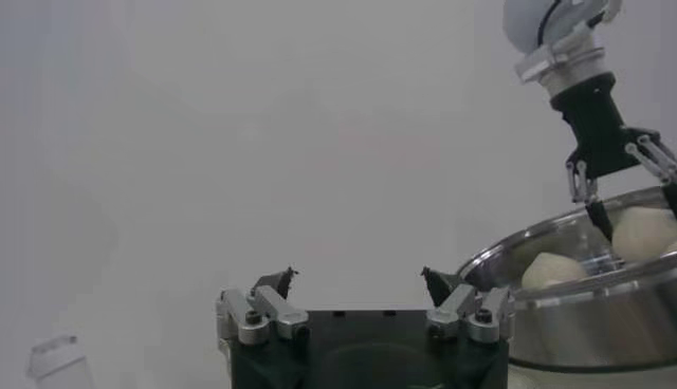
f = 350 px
Q1. Quick one: point (577, 185) nearer the lens than point (537, 298)?
A1. no

Q2. Of the two, point (289, 39) and the steamer at (571, 285), which one is farther back?
A2. Point (289, 39) is more distant.

Q3. which is nearer, point (205, 270) or point (629, 313)
A3. Point (629, 313).

Q4. What's the distance from my viewpoint to point (354, 109)?
A4. Around 68.4 cm.

